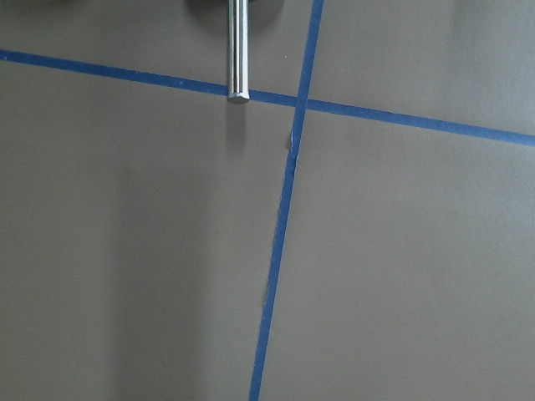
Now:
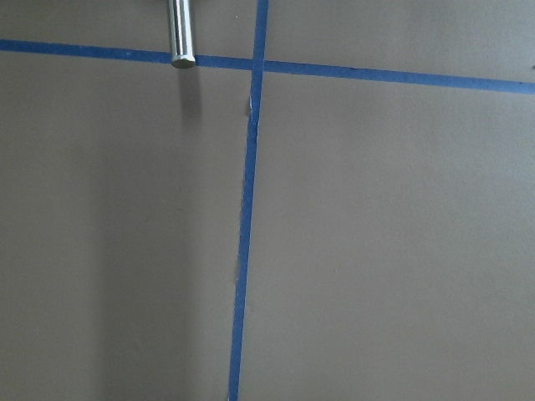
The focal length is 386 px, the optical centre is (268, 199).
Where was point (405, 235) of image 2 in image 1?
[428, 273]
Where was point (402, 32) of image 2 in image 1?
[438, 82]
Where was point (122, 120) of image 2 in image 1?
[169, 144]
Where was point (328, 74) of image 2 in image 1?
[366, 116]
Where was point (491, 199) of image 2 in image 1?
[511, 245]
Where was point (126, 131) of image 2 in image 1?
[172, 154]
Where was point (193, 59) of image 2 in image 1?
[248, 97]
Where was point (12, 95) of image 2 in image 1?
[67, 112]
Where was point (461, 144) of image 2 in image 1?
[486, 192]
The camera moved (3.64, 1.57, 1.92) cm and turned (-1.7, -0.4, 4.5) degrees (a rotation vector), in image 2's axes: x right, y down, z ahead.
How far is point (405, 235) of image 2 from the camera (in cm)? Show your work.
In image 1: (428, 273)
Lens distortion: small
Corrected for the turn = (428, 273) rotated by (1.7, 0.4, -4.5) degrees = (435, 249)
Parallax in x = 435 - 405 = 30 px
Pixels from centre = 435 - 268 = 167 px
Depth = (focal length * move right - pixels from centre * move ahead) / parallax = (386 * 3.64 - 167 * 1.92) / 30 = (1405.04 - 320.64) / 30 = 1084.4 / 30 = 36.1 cm
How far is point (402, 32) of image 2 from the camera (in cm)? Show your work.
In image 1: (438, 82)
Lens distortion: small
Corrected for the turn = (438, 82) rotated by (1.7, 0.4, -4.5) degrees = (433, 56)
Parallax in x = 433 - 402 = 31 px
Pixels from centre = 433 - 268 = 165 px
Depth = (focal length * move right - pixels from centre * move ahead) / parallax = (386 * 3.64 - 165 * 1.92) / 31 = (1405.04 - 316.8) / 31 = 1088.24 / 31 = 35.1 cm
